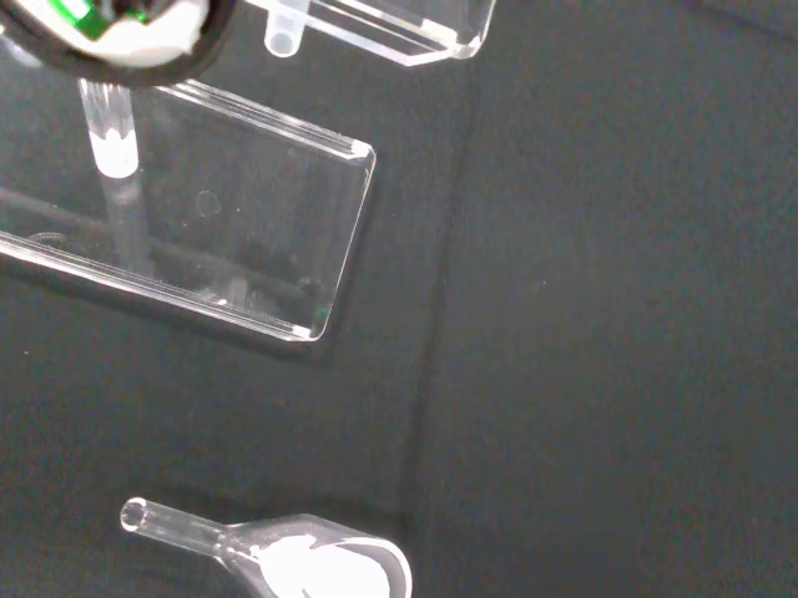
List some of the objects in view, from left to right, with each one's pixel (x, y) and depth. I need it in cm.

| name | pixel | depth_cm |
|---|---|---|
| clear plastic tray | [238, 211] | 32.2 |
| clear glass funnel | [299, 556] | 27.4 |

